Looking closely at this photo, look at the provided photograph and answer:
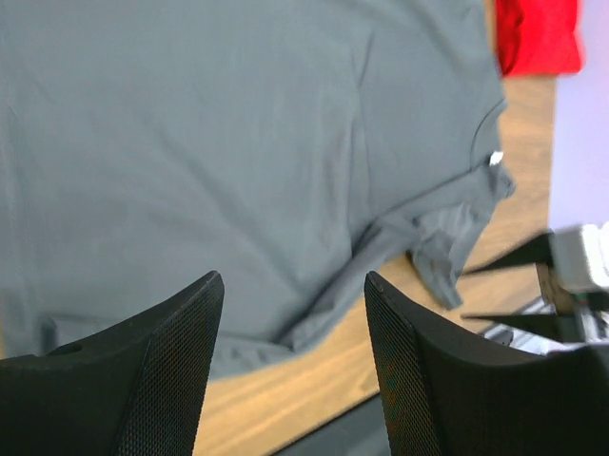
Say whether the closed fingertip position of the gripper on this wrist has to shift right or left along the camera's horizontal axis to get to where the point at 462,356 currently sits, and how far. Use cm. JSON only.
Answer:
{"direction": "right", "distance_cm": 3.4}

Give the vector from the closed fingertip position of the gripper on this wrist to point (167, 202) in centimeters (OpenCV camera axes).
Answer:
(-8.3, -3.8, 8.9)

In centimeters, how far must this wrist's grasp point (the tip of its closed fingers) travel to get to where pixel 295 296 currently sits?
16.6

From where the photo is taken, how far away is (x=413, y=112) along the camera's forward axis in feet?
1.297

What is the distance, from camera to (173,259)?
0.243 metres

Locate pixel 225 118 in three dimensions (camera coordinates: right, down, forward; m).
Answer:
(-0.057, -0.079, 0.257)

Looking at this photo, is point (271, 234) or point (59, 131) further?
point (271, 234)

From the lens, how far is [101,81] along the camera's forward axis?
0.208 meters

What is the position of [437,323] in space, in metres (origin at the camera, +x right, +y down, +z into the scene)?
(0.032, 0.022, 0.090)

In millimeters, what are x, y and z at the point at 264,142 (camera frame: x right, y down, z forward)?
(-32, -67, 278)

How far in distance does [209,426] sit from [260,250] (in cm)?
13.6

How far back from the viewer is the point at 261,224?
0.283 meters

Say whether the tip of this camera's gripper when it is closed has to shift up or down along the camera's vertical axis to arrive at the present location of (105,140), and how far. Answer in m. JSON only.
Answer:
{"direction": "up", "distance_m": 0.072}

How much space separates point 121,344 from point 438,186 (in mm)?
420

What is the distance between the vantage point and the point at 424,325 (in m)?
0.089

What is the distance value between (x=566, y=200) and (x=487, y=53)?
1.238 feet

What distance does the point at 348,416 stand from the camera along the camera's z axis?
37.7cm

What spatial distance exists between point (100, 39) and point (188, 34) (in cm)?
5.3

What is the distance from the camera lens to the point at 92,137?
8.18 inches

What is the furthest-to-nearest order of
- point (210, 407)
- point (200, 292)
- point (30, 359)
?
1. point (210, 407)
2. point (200, 292)
3. point (30, 359)

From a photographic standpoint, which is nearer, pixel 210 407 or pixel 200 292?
pixel 200 292

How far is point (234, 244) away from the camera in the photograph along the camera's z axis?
271 millimetres

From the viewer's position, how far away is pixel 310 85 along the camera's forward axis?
30.2cm

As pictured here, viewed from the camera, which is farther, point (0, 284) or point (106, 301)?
point (106, 301)

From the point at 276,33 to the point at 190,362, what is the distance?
25.2 centimetres

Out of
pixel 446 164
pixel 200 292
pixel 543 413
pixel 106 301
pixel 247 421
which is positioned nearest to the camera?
pixel 543 413

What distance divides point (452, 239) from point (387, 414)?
0.360 meters
